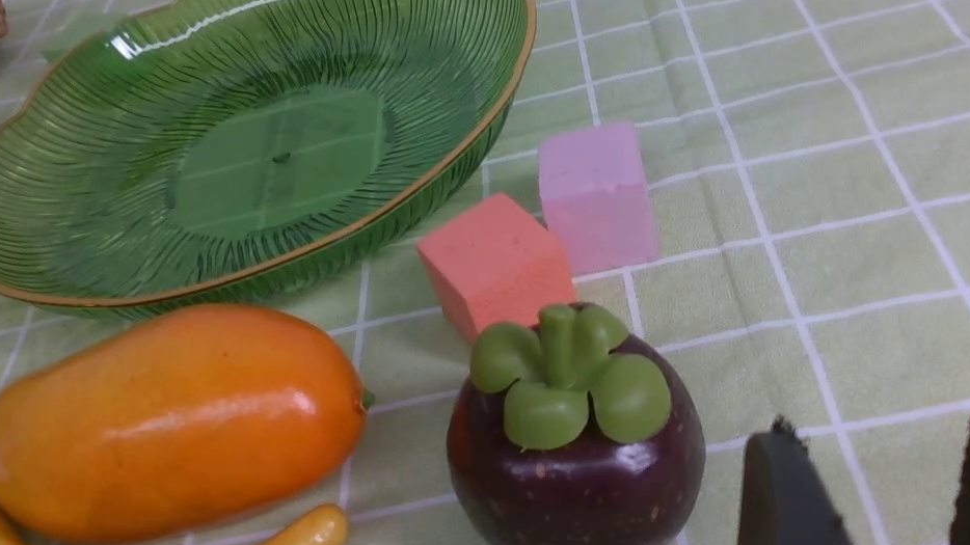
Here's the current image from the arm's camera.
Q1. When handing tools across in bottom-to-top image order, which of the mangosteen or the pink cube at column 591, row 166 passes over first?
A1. the mangosteen

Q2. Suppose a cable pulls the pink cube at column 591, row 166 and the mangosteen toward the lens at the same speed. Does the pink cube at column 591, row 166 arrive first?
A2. no

